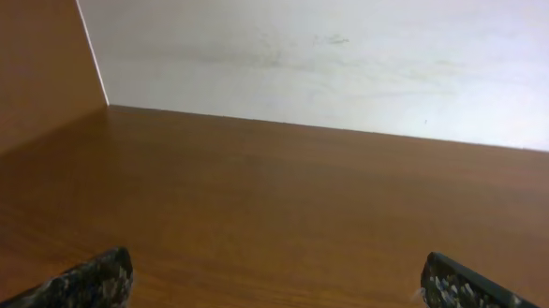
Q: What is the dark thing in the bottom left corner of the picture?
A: A gripper finger
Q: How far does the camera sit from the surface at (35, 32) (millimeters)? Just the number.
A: 561
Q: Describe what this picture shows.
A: A bare, brown wooden surface stretches back to a white wall, with a brown panel on the left and two dark gripper fingers at the bottom corners.
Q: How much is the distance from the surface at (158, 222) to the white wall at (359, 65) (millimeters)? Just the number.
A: 424
